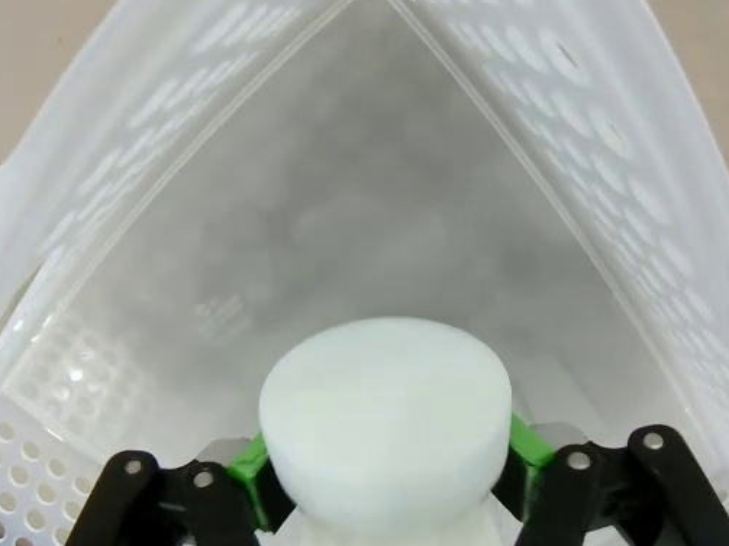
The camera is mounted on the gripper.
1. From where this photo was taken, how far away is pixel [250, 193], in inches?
That's 5.1 in.
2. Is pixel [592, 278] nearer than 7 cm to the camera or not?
Nope.
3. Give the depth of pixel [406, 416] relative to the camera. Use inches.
4.0 in or so.
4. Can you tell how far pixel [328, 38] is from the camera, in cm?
Around 11.1 cm.
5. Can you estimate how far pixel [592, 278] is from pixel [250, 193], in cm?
They're about 10.2 cm apart.
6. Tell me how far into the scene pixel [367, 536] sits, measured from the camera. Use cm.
Looks like 9.2 cm.
